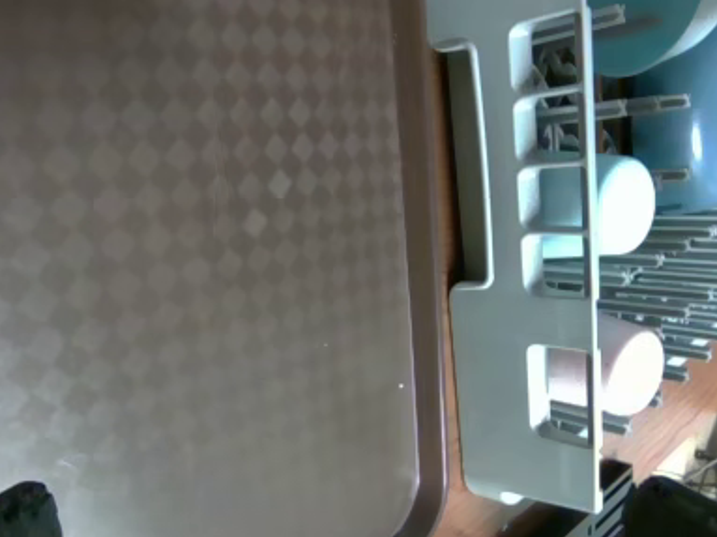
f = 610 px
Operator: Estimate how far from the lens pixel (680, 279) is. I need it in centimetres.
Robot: 57.5
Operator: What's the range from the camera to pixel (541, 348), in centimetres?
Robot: 38.7
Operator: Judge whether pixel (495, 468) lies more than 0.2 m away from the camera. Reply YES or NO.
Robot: YES.
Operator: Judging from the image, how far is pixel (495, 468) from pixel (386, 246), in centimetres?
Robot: 18.3
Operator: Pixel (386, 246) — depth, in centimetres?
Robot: 37.0
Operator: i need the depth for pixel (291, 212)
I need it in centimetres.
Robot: 32.0
